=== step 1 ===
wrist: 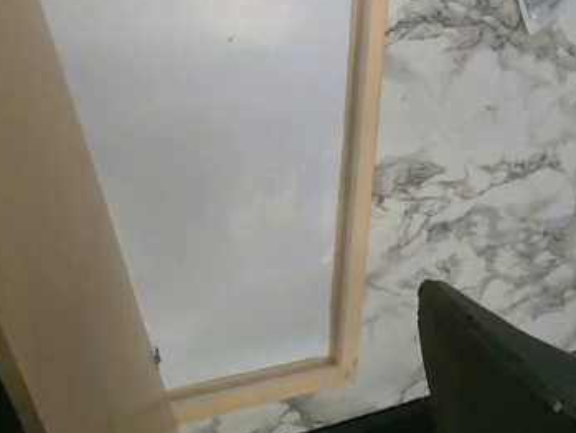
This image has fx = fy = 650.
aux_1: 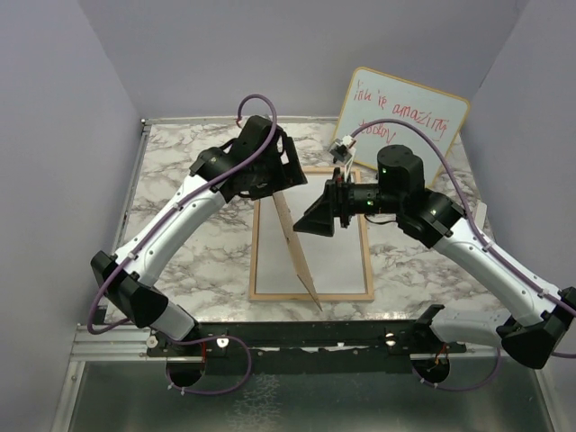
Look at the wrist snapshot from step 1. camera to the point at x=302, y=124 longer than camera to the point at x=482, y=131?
no

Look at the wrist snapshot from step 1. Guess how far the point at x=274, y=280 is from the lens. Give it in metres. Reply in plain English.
The camera is separated from the point at x=274, y=280 by 0.468 metres.

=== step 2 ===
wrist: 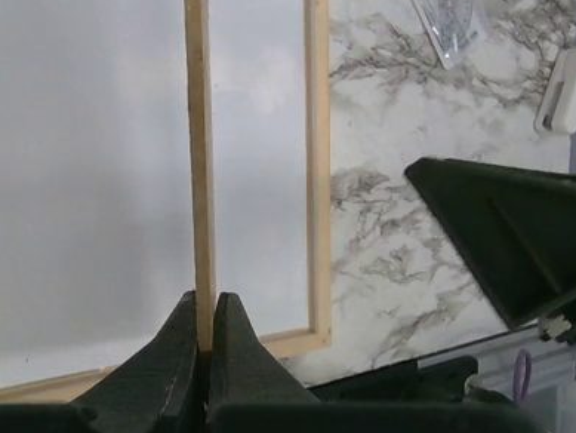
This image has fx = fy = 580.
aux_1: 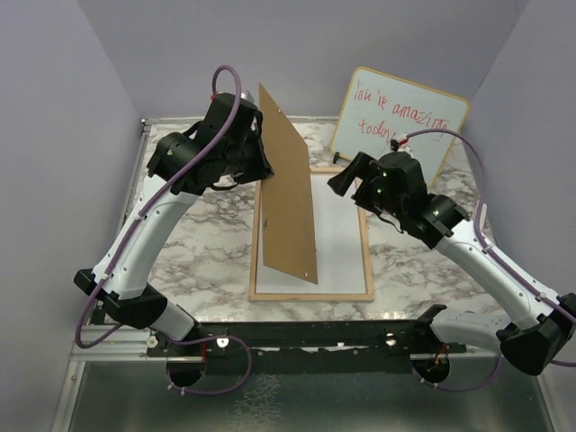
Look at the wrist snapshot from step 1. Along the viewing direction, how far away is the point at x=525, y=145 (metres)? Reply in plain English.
From the lens, the point at x=525, y=145 is about 0.575 metres away.

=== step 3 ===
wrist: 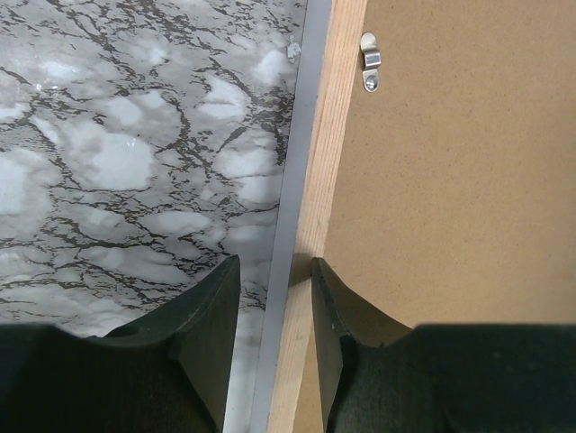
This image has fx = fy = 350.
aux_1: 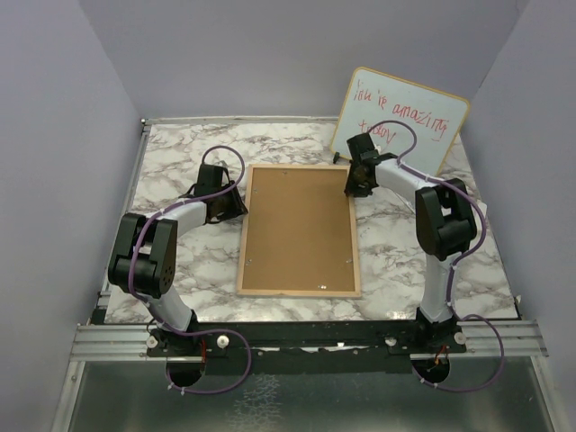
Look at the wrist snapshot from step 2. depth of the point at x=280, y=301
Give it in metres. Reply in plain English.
The photo places the point at x=280, y=301 at a depth of 0.566 metres.

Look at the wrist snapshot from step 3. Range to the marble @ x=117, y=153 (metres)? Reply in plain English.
The marble @ x=117, y=153 sits 0.127 metres from the camera.

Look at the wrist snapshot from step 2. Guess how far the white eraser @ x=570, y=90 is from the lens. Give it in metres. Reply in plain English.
The distance between the camera and the white eraser @ x=570, y=90 comes out to 0.705 metres.

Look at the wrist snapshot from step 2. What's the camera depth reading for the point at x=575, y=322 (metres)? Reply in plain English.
The point at x=575, y=322 appears at a camera distance of 0.254 metres.

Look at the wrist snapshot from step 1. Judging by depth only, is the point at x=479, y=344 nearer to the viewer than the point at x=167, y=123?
yes

